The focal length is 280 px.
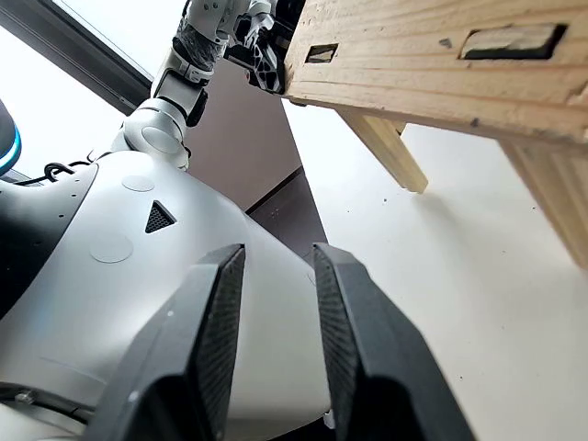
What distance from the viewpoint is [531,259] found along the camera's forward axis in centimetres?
26.6

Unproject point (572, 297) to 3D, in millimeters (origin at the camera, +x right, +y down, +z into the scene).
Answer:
(241, 52, 233)

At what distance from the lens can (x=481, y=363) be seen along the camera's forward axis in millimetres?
257

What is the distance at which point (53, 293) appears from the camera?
140mm

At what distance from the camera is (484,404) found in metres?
0.242

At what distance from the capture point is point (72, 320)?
13.6 centimetres

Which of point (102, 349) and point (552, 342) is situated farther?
point (552, 342)

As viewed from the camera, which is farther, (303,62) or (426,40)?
(303,62)

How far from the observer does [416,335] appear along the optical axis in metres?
0.061

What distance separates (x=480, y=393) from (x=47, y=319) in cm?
32.5

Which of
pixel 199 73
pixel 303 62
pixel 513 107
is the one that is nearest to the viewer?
pixel 513 107

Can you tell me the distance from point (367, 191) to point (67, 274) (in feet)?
1.332

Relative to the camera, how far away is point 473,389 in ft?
0.828

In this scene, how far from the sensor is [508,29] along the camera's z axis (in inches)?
3.55

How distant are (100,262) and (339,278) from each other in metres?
0.146

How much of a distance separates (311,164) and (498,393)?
48.9cm

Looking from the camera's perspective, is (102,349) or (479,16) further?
(102,349)

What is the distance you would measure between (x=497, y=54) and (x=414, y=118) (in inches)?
1.31

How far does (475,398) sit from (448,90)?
0.267m

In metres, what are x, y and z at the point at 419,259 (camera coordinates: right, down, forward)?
(0.161, 0.029, 0.344)

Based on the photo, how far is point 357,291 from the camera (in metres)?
0.070

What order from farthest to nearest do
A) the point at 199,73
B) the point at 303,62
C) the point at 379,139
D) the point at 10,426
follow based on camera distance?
the point at 199,73, the point at 379,139, the point at 303,62, the point at 10,426

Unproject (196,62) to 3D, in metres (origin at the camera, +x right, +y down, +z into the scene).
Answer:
(-0.127, -0.239, 0.384)
